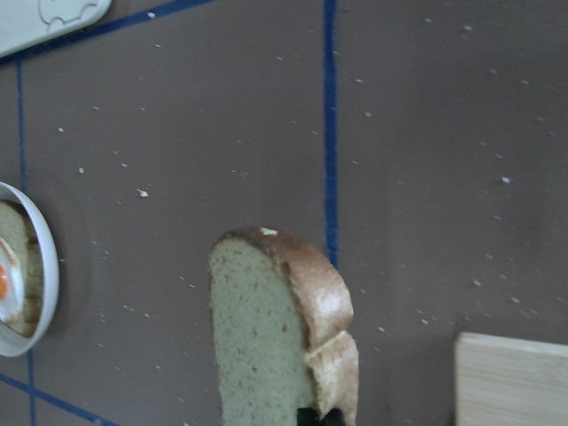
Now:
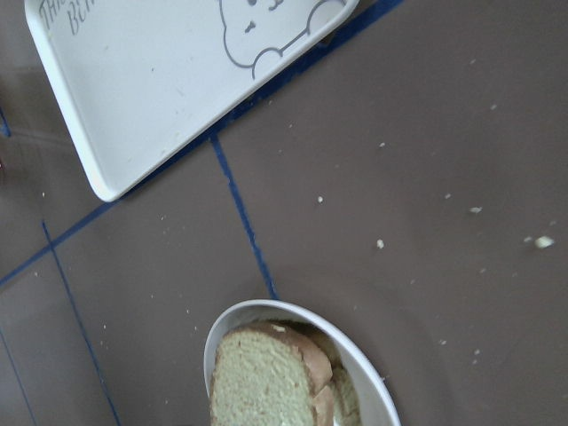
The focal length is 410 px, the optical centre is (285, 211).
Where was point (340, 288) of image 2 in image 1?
[56, 193]
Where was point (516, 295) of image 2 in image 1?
[129, 222]
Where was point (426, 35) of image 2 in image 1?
[131, 53]
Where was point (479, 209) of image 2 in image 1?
[127, 165]
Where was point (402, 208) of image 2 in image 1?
[97, 151]
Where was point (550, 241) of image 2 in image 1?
[148, 195]
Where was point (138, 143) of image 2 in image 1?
out of view
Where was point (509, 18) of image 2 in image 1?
[163, 62]
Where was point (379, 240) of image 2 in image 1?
[82, 168]
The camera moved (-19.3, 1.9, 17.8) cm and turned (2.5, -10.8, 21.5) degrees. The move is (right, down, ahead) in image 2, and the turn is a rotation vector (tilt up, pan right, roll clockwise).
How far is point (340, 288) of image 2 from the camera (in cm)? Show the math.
In image 1: (56, 193)
Lens distortion: small
Without the rotation = (56, 193) rotated by (-2.5, 10.8, -21.5) degrees = (158, 276)
Parallax in x = 158 - 340 = -182 px
Pixels from centre = 158 - 285 = -127 px
Depth = (focal length * move right - pixels from centre * move ahead) / parallax = (410 * (-19.3) - (-127) * 17.8) / (-182) = (-7913 - (-2260.6)) / (-182) = -5652.4 / (-182) = 31.1 cm
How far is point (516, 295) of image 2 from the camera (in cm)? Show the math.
In image 1: (129, 222)
Lens distortion: small
Without the rotation = (129, 222) rotated by (-2.5, 10.8, -21.5) degrees = (227, 279)
Parallax in x = 227 - 516 = -289 px
Pixels from centre = 227 - 285 = -58 px
Depth = (focal length * move right - pixels from centre * move ahead) / parallax = (410 * (-19.3) - (-58) * 17.8) / (-289) = (-7913 - (-1032.4)) / (-289) = -6880.6 / (-289) = 23.8 cm
